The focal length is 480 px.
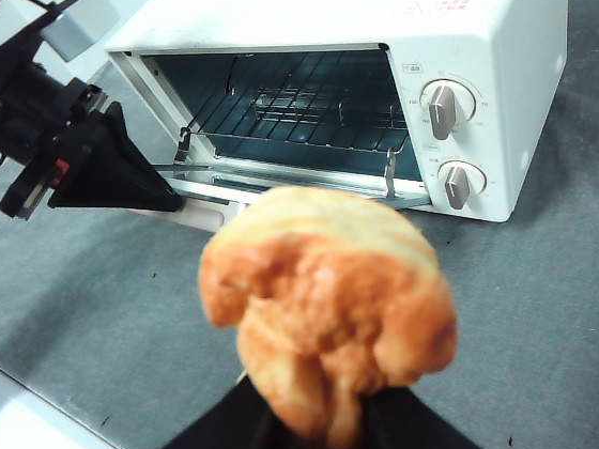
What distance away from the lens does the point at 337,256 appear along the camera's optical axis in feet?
0.267

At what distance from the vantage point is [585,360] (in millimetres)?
329

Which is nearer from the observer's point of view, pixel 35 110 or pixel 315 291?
pixel 315 291

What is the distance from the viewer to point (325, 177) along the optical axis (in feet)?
1.560

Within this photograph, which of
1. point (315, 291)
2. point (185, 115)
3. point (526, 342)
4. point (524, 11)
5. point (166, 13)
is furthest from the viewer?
point (185, 115)

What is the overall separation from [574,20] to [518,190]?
0.285 metres

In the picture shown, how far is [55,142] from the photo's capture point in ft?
1.250

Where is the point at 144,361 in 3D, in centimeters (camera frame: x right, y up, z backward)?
(-15.0, -13.4, -47.6)

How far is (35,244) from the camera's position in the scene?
67.4 cm

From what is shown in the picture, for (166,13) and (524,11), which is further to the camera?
(166,13)

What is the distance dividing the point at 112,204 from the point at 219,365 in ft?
0.575

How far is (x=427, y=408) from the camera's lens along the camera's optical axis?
8.3 centimetres

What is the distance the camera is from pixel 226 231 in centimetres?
9.0

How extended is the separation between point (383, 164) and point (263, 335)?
377 millimetres

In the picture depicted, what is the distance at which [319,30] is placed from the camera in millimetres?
333

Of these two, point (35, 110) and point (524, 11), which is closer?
point (524, 11)

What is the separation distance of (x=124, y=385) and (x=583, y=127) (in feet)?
1.638

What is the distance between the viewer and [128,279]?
0.558m

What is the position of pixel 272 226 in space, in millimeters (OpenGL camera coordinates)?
(-5, 0, -86)

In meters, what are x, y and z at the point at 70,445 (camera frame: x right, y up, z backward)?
(-0.210, -0.203, -0.451)

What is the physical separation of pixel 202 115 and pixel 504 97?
1.105 feet

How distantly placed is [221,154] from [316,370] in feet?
1.629

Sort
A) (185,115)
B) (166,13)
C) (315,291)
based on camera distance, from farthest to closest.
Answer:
(185,115), (166,13), (315,291)
